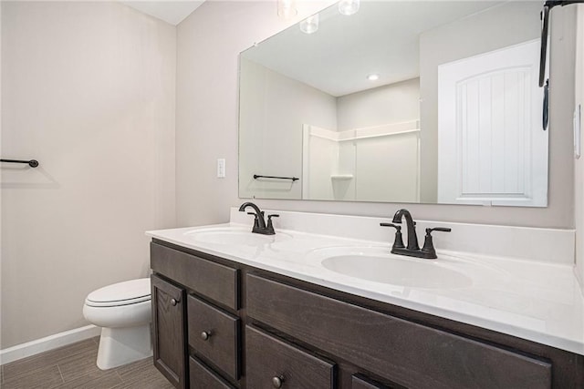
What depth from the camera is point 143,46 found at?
2266 mm

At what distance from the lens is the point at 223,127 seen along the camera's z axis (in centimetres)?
200

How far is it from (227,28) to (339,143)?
1.24m

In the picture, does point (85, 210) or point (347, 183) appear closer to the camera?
point (347, 183)

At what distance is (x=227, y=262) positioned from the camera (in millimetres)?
1026

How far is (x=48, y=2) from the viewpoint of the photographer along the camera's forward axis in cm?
185

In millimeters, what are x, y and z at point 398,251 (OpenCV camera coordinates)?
(370, 200, 1017)

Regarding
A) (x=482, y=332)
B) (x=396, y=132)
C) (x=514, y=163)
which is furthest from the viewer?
(x=396, y=132)

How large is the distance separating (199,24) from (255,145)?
1162 millimetres

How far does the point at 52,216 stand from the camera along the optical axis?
6.15 ft

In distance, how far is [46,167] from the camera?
185 cm

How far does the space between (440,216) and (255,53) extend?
1.40 meters

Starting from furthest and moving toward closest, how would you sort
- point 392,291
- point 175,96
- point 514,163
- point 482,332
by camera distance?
1. point 175,96
2. point 514,163
3. point 392,291
4. point 482,332

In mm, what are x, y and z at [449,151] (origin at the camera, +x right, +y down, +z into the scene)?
(576, -157, 1068)

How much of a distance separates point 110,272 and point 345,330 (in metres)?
2.07

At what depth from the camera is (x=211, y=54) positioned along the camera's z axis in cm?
210

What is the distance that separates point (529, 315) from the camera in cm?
50

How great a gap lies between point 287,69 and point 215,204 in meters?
1.02

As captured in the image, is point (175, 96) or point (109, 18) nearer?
point (109, 18)

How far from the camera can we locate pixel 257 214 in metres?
1.55

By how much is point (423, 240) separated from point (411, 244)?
0.29 ft

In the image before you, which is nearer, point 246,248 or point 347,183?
point 246,248

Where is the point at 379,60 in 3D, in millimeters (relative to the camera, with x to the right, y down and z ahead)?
(377, -580, 1263)
